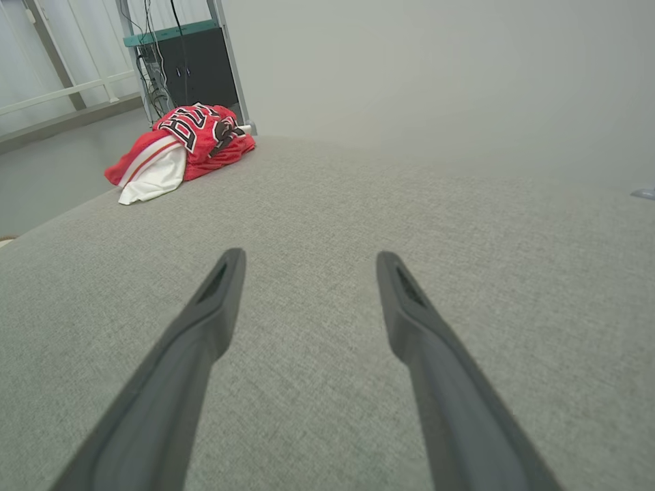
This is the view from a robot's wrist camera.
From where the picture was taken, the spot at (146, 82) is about 191 centimetres away.
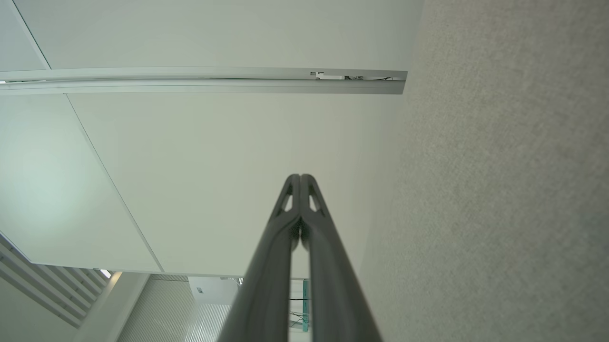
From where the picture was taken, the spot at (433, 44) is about 26 centimetres away.
